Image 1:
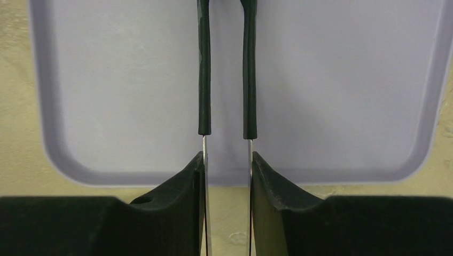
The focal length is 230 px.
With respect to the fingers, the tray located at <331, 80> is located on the right.
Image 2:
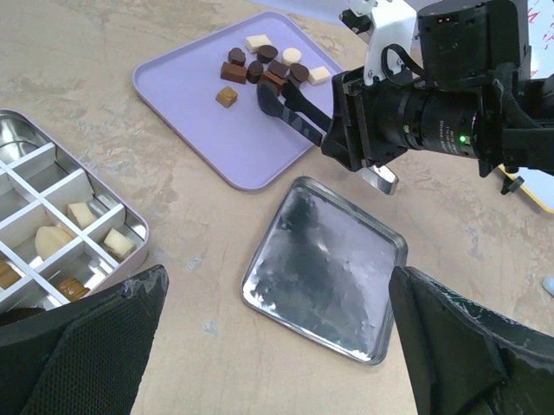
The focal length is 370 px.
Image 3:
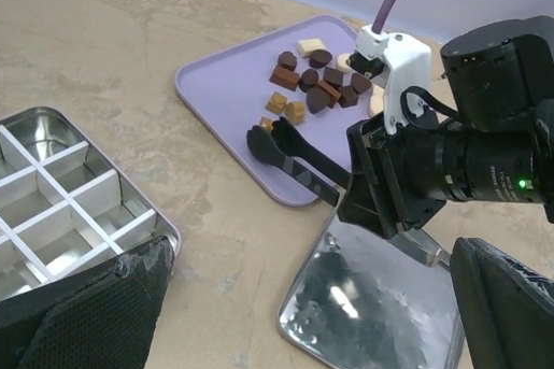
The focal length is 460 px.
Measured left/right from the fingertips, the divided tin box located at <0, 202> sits 10.3 in left.
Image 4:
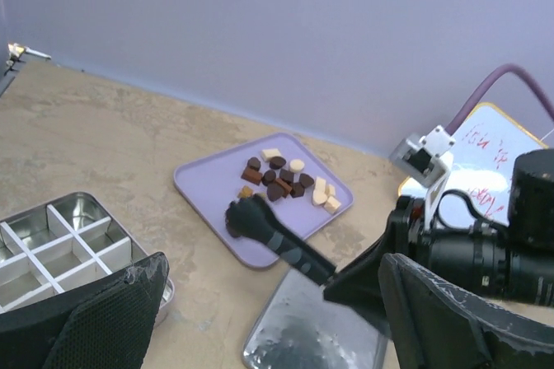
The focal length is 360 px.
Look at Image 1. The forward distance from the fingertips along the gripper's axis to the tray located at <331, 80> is 2.7 in.
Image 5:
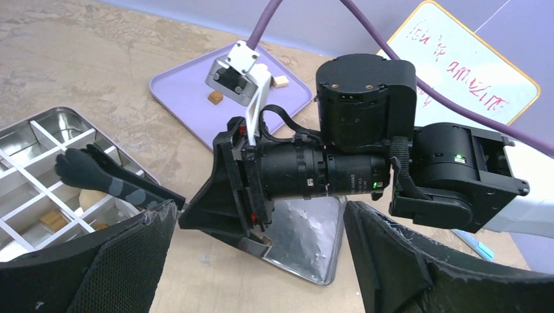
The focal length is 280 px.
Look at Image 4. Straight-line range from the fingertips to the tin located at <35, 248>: 13.6 in.
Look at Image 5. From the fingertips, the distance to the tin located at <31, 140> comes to 14.6 in.
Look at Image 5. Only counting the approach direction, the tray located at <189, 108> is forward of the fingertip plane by 13.0 in.
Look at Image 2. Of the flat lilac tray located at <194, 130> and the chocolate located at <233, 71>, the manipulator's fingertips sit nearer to the flat lilac tray.
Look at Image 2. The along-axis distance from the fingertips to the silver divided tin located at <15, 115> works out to 8.1 in.
